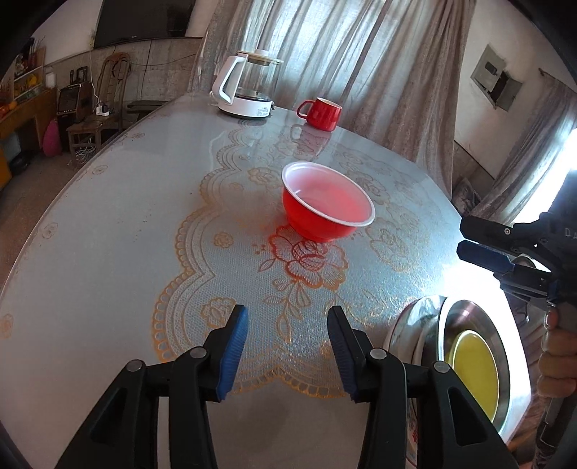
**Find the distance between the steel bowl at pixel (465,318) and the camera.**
16.5 centimetres

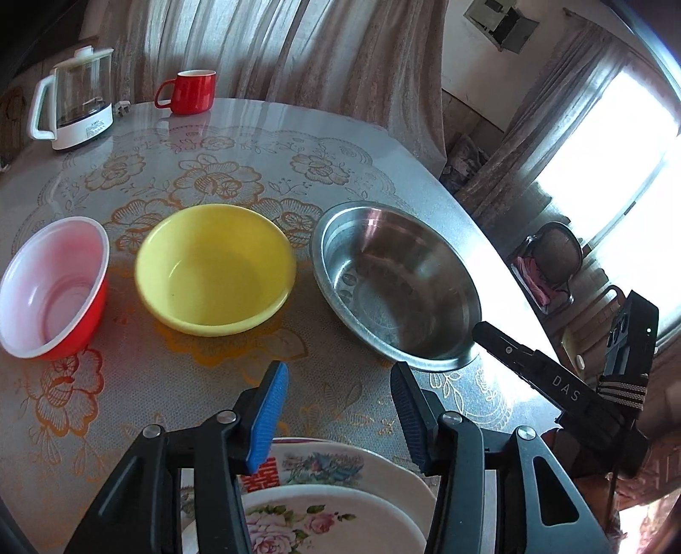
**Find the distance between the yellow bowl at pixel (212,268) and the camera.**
19.9 centimetres

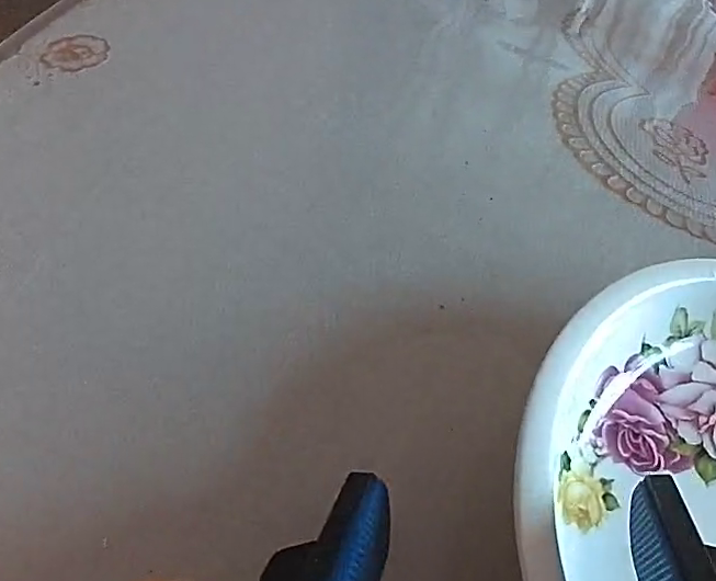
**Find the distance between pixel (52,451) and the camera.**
13.1 centimetres

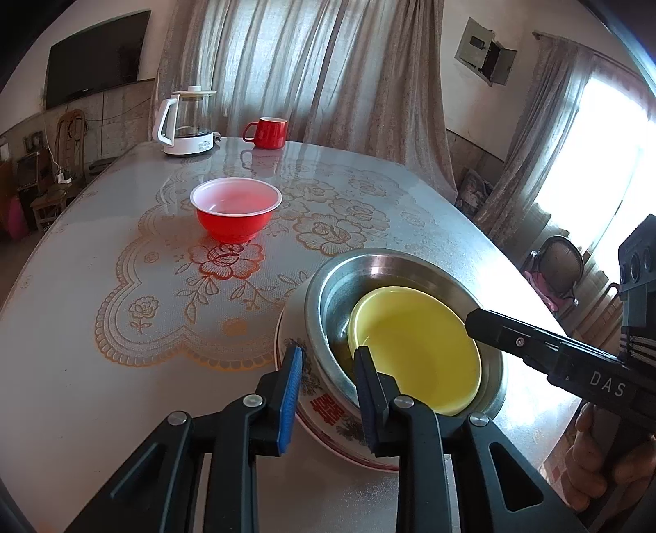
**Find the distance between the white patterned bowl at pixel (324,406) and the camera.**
15.1 centimetres

